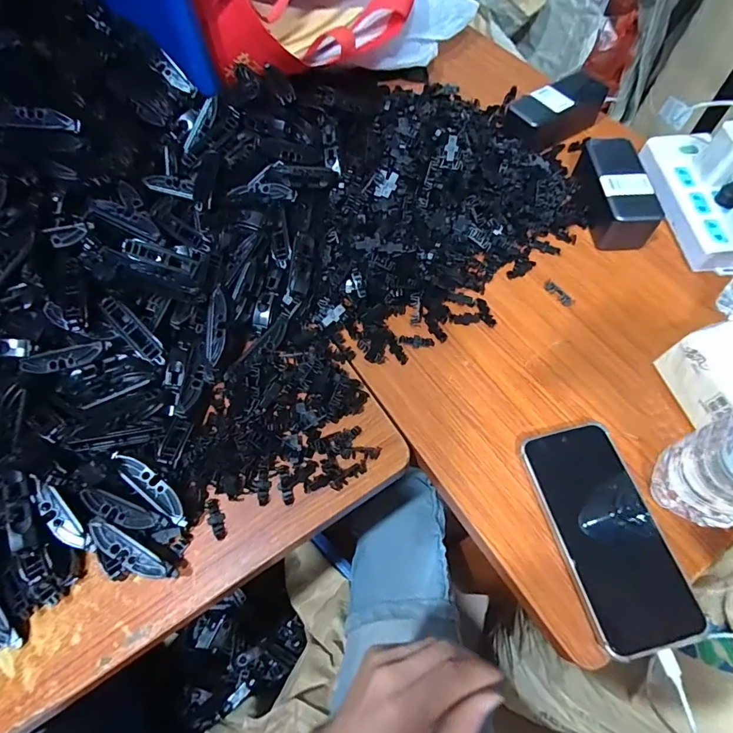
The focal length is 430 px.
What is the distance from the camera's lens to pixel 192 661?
0.683m

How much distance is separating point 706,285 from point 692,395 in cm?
15.5

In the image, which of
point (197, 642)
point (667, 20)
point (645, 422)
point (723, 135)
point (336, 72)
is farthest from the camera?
point (667, 20)

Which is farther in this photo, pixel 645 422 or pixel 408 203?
pixel 408 203

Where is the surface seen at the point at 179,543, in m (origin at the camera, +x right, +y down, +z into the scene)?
(-0.157, 0.148, 0.362)

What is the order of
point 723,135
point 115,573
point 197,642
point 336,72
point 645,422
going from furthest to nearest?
point 197,642, point 336,72, point 723,135, point 645,422, point 115,573

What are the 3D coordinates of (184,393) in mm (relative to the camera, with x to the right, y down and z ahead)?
(-164, 24, 388)

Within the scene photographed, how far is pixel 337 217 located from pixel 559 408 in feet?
0.976

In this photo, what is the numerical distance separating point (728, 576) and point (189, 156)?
0.628 metres

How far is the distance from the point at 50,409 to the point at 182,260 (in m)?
0.181

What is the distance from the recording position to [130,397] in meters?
0.376

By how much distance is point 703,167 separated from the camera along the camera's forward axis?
486mm

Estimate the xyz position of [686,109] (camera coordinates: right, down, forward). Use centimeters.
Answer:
(91.5, -73.5, 123.7)

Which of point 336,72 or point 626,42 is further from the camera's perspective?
point 626,42

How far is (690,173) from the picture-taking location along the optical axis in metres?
0.496

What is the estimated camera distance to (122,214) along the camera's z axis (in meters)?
0.436

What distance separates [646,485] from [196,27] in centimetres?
64.6

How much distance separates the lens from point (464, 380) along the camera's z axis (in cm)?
42.8

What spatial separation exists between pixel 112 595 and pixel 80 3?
23.95 inches

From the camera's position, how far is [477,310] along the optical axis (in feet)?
1.509

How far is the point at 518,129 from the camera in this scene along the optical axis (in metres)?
0.546

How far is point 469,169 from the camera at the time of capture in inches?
18.90

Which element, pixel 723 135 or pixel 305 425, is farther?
pixel 723 135
